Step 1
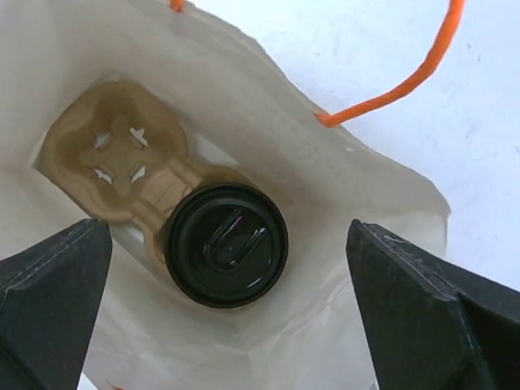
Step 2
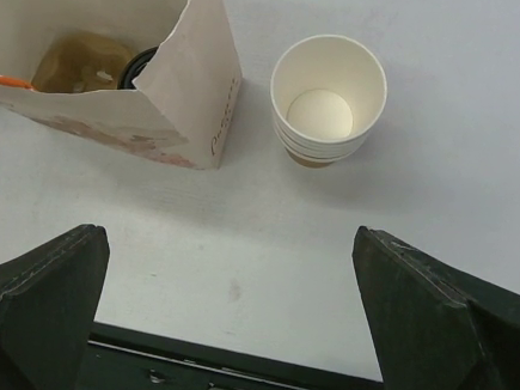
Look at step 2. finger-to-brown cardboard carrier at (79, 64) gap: 43.9cm.
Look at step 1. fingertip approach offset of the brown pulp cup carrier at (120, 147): 19.9cm.
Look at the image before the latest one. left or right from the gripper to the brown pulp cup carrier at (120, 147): Left.
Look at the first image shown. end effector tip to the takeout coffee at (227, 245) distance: 18.0cm.
